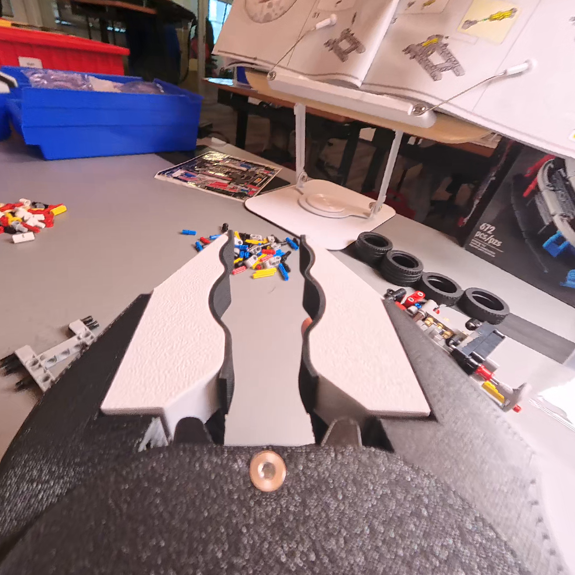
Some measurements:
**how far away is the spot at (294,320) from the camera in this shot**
10.5 inches

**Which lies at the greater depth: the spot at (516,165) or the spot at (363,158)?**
The spot at (363,158)

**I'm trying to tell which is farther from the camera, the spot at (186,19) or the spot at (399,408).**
The spot at (186,19)

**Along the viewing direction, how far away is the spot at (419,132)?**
12.4 inches

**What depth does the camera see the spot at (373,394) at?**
2.7 inches

